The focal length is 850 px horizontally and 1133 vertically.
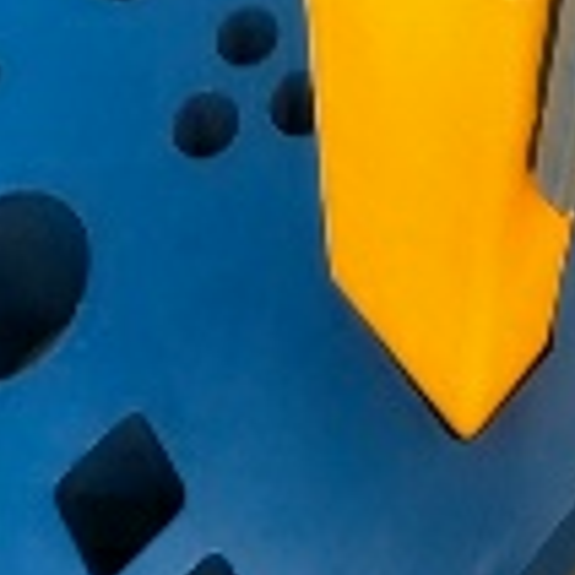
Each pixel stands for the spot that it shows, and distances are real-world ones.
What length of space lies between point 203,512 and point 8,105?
0.112 metres

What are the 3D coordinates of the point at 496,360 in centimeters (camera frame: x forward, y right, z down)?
(16.9, 4.2, 1.1)

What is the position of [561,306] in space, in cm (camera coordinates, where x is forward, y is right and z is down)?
(19.5, 6.5, 0.3)

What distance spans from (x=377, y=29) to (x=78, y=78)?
5.28 inches

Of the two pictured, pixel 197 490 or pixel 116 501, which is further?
pixel 116 501

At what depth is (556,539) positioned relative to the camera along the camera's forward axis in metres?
0.179

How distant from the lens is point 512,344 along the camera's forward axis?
0.559ft

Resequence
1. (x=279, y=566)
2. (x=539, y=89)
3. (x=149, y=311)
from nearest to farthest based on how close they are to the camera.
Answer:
1. (x=539, y=89)
2. (x=279, y=566)
3. (x=149, y=311)

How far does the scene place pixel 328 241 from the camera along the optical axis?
0.194 m

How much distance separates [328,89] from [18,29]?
136 millimetres

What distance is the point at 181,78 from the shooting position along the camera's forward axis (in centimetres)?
24.2

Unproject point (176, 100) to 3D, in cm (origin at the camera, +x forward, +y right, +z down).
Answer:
(24.0, -3.0, -3.9)

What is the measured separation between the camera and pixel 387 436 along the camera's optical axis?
0.620 feet

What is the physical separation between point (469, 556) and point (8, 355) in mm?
151

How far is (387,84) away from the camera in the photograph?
0.463 ft

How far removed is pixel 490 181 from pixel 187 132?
12.8 cm

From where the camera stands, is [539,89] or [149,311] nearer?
[539,89]

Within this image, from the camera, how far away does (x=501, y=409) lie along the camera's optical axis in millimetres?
187

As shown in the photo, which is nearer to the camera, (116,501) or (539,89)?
(539,89)

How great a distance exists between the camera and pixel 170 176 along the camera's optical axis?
0.228 metres

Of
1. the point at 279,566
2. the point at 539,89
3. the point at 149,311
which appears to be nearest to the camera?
the point at 539,89

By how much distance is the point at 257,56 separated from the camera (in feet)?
0.857

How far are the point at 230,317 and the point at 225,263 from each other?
0.040ft
